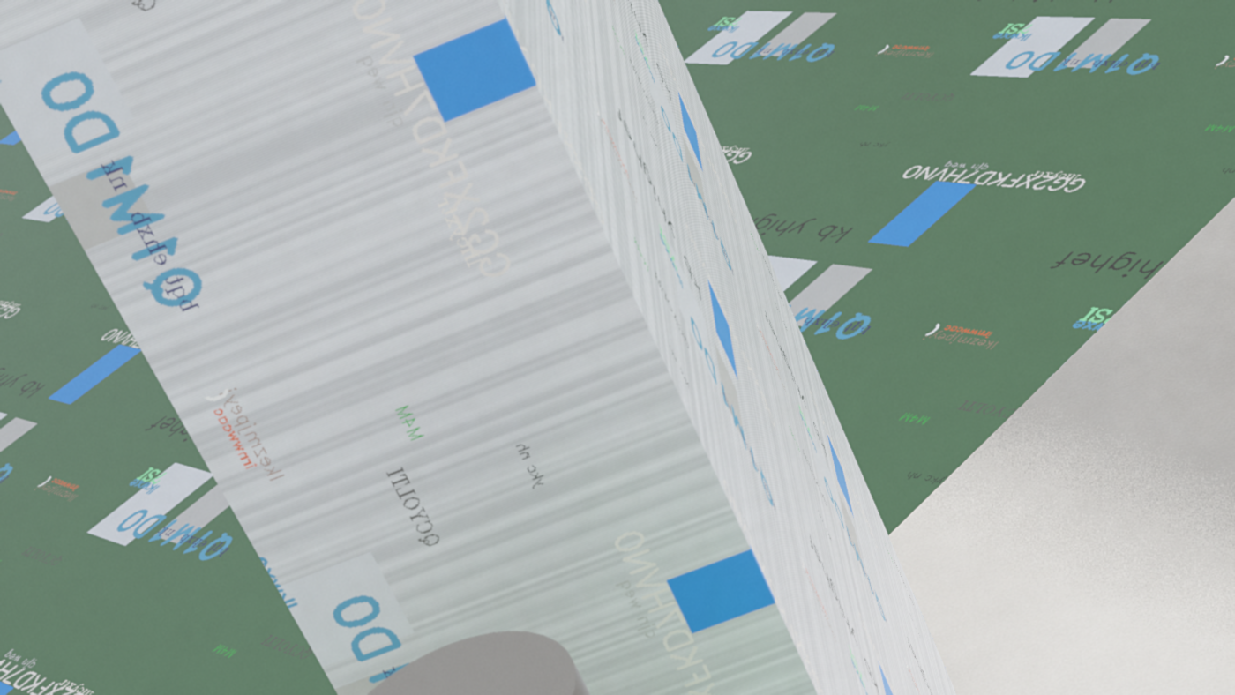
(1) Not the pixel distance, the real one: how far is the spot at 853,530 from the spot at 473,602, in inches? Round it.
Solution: 6
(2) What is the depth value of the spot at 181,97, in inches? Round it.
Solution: 12
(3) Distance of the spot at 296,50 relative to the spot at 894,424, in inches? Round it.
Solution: 63
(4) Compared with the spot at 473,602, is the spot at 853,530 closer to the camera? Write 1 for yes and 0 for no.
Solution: 0
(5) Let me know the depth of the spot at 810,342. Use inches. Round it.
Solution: 79
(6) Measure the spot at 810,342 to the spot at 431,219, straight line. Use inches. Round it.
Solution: 68
